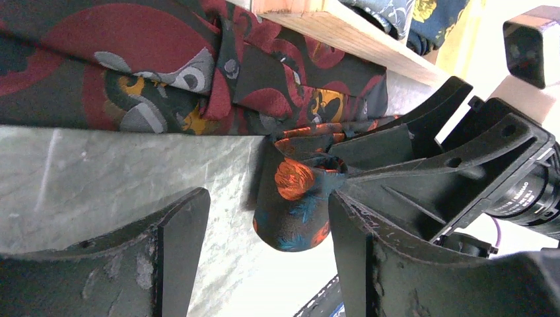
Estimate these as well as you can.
The roll @ (297, 205) lies at roughly 16.4 centimetres from the camera.
Point (40, 160) lies at roughly 10.1 centimetres from the camera.
Point (125, 69) lies at roughly 10.3 centimetres from the camera.
Point (203, 302) lies at roughly 18.5 centimetres from the camera.
Point (159, 284) lies at roughly 8.8 centimetres from the camera.
